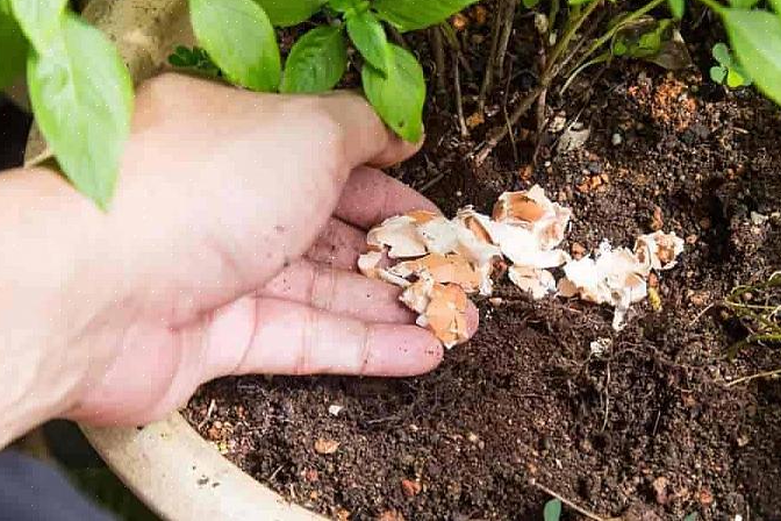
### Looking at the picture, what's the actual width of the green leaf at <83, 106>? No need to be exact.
2 centimeters

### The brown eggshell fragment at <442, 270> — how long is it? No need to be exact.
3 centimeters

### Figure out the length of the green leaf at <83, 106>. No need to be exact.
4 centimeters

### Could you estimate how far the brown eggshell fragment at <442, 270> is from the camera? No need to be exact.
42 centimeters

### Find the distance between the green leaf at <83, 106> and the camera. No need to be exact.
31 centimeters

